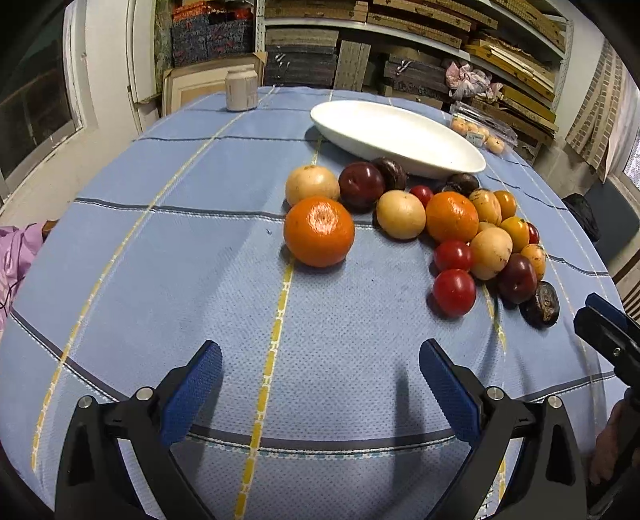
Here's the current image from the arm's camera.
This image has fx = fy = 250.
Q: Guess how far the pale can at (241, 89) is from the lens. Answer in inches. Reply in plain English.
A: The pale can at (241, 89) lies at roughly 14 in from the camera.
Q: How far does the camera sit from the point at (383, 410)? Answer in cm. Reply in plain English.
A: From the viewpoint of this photo, the point at (383, 410) is 11 cm away.
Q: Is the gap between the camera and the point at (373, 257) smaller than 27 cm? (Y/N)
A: Y
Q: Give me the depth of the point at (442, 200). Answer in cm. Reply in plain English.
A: Seen from the camera, the point at (442, 200) lies at a depth of 17 cm.
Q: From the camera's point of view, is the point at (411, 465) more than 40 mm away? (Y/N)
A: Y
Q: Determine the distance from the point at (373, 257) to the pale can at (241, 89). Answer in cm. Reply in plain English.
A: A string stretched from the point at (373, 257) to the pale can at (241, 89) would measure 42 cm.
